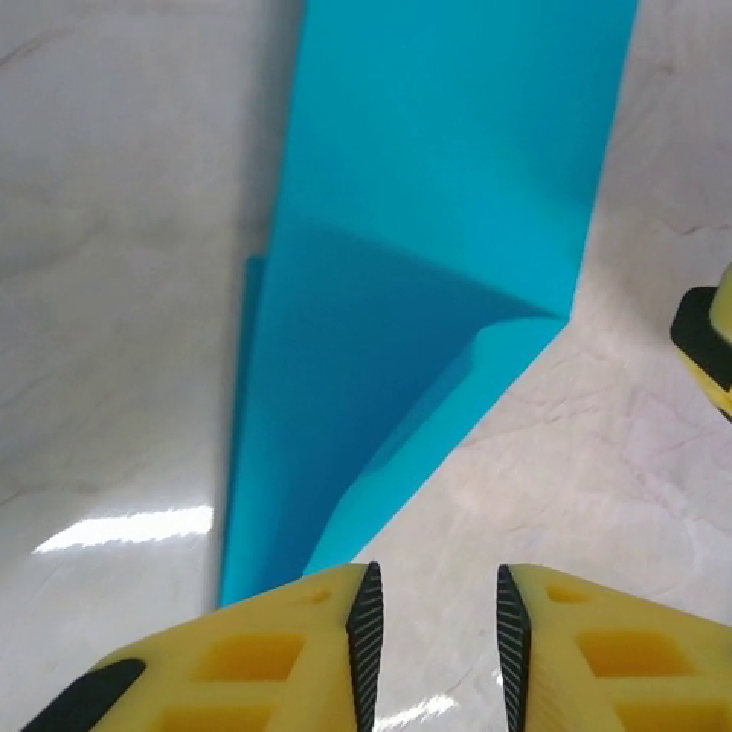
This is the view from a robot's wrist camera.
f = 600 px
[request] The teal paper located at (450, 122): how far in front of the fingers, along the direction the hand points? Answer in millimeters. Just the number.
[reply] 82
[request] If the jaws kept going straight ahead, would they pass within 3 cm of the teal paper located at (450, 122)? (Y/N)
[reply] N.
